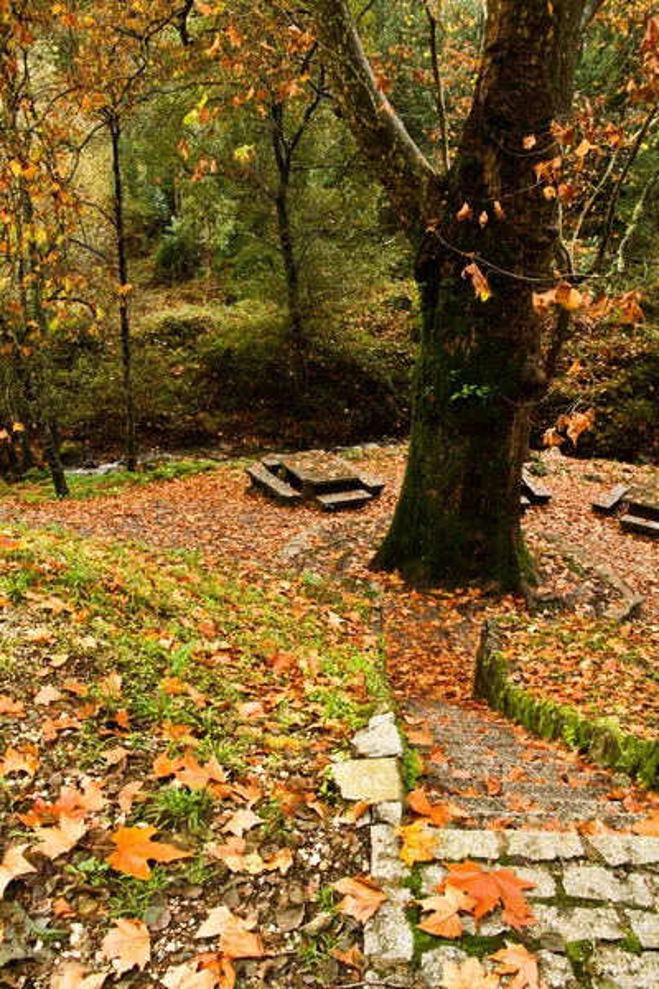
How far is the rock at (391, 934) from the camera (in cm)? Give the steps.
Edge pixels: (388, 888), (388, 968)
True span ≈ 23.5 cm
Span in the image = 968 - 888 = 80 px
Focal length ≈ 670 px
Distance from the camera = focal length * true span / span in the image = 670 * 23.5 / 80 = 196.8 cm
